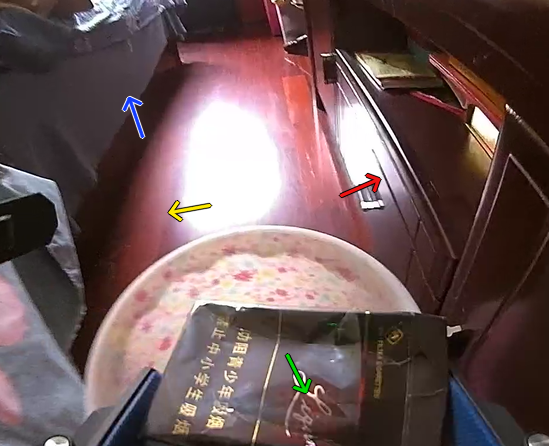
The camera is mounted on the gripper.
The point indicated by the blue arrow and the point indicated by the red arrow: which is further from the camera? The point indicated by the blue arrow.
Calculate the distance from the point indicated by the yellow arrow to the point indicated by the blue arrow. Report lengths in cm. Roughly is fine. 52 centimeters.
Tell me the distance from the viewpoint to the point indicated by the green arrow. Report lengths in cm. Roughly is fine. 9 centimeters.
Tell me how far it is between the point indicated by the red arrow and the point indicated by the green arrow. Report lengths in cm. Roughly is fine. 50 centimeters.
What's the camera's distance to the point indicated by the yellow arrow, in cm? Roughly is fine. 99 centimeters.
